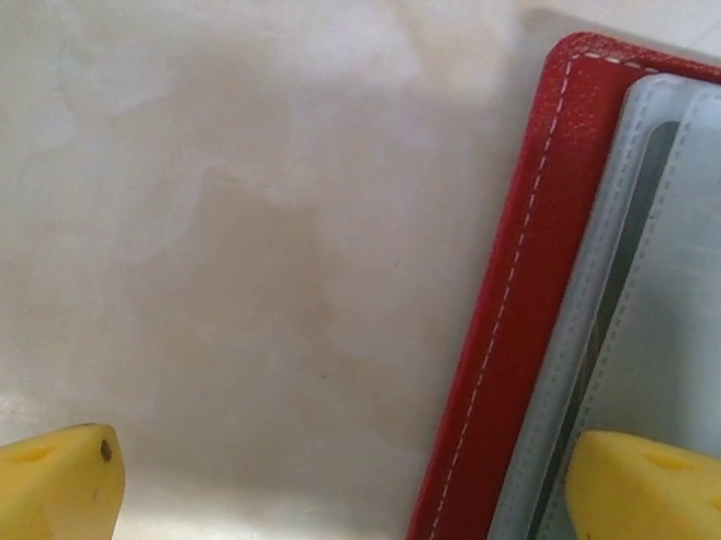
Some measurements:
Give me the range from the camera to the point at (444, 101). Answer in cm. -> 9.7 centimeters
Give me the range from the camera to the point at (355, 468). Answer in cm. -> 10.7 centimeters
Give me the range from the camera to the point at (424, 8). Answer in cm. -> 9.4 centimeters
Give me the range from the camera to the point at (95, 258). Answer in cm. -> 10.4 centimeters
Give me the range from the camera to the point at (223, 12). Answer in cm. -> 9.6 centimeters
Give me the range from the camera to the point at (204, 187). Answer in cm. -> 10.1 centimeters
